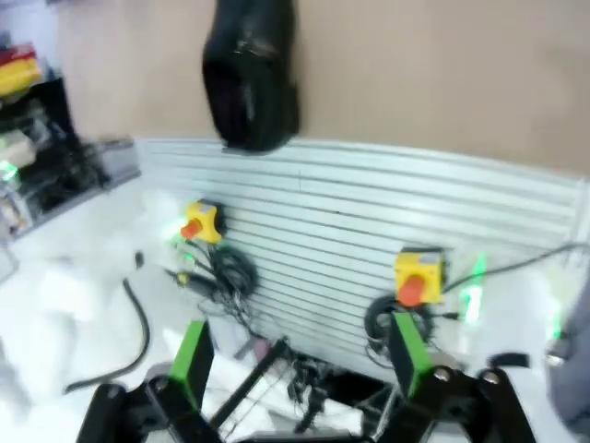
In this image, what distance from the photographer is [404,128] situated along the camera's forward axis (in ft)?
1.132

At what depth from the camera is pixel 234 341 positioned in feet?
3.407

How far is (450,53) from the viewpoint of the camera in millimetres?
279

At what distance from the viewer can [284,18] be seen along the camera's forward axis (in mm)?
326

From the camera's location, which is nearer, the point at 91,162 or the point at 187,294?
the point at 187,294

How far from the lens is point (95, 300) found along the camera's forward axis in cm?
60.4

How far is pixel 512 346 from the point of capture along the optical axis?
34.3 cm

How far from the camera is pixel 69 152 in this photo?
7.392 feet

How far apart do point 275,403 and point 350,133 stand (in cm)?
78.5

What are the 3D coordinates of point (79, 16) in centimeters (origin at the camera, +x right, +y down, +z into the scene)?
(-48.4, -47.7, 53.1)

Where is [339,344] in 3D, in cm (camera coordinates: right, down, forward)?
(11.1, 28.5, 78.3)

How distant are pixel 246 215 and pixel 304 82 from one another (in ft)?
1.352

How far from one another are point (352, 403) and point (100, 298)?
645 millimetres

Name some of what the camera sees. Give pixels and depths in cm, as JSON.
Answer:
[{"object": "blurred shoe", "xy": [252, 74], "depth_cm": 32.4}]

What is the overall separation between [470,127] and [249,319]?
77.7cm

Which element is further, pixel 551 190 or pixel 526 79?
pixel 551 190

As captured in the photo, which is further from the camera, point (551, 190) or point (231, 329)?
point (231, 329)

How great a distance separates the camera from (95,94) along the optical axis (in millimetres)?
619
